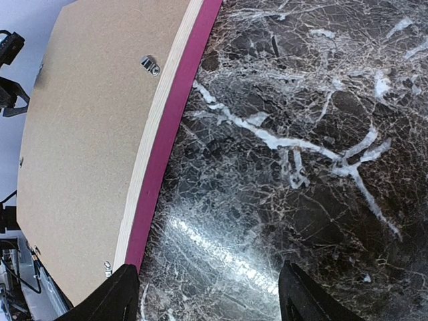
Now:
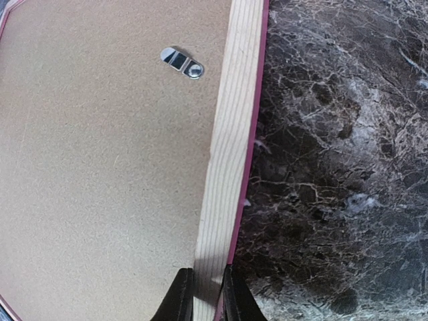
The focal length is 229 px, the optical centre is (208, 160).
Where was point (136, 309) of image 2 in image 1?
out of view
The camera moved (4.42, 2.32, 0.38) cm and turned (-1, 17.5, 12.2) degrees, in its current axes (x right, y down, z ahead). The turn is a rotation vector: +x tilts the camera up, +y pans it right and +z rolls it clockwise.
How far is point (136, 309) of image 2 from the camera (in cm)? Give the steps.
In image 1: out of view, so can't triangulate
Depth: about 12.7 cm
